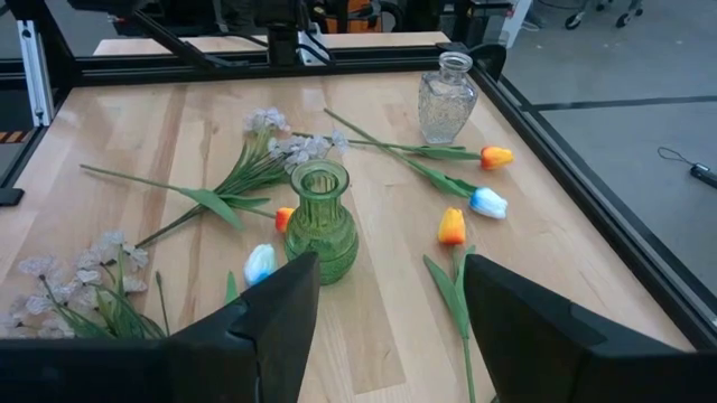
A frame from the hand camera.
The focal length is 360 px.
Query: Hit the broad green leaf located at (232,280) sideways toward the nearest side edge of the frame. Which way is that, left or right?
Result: left
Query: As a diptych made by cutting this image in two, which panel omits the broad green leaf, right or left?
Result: right
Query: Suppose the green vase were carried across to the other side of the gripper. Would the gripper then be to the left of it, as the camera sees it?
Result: yes
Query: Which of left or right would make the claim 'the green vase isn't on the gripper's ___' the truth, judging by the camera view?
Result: right
